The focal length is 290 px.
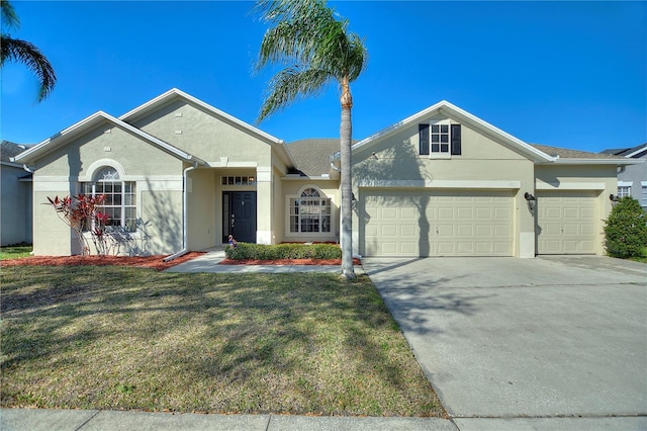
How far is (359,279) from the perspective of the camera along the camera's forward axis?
23.5ft

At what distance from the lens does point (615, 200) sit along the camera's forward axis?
10.7 meters

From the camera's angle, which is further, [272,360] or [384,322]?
[384,322]

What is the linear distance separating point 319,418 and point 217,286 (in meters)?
4.44

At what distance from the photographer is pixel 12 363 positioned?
3180mm

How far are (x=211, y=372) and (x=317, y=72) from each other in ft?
22.4

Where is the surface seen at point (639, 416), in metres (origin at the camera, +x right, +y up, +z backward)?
(2.79, -1.77, -2.58)

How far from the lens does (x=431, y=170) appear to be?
10406 mm

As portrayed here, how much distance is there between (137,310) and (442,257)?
30.3 feet

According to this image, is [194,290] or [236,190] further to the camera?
[236,190]

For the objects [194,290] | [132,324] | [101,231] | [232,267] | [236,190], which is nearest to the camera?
[132,324]

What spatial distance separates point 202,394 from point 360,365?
5.26 ft

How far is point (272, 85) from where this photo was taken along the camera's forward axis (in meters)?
7.92

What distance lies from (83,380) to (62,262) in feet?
26.3

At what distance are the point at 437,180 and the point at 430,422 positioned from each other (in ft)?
29.8

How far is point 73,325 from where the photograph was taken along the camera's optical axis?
13.7ft

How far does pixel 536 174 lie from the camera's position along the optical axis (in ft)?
35.7

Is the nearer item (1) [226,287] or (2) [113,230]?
(1) [226,287]

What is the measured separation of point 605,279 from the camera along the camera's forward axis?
729 centimetres

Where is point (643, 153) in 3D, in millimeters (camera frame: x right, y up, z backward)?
(16729, 3251, -15234)

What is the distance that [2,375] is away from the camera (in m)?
2.97

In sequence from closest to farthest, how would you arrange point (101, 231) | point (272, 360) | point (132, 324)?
1. point (272, 360)
2. point (132, 324)
3. point (101, 231)

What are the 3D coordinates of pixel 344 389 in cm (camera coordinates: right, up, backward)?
(20, -167, -281)
